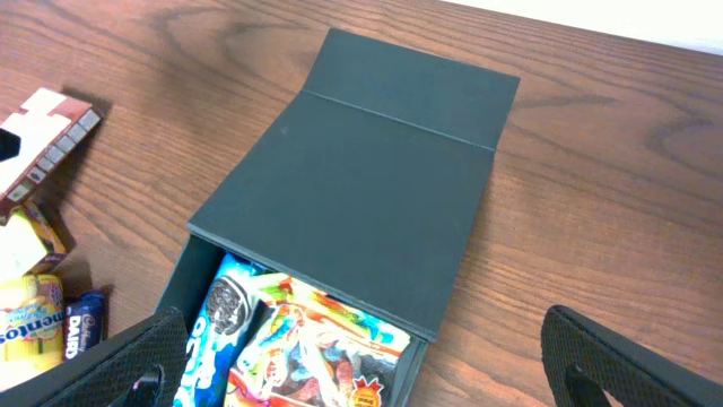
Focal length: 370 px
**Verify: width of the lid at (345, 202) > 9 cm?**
yep

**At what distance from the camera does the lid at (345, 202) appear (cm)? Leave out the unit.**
29.6

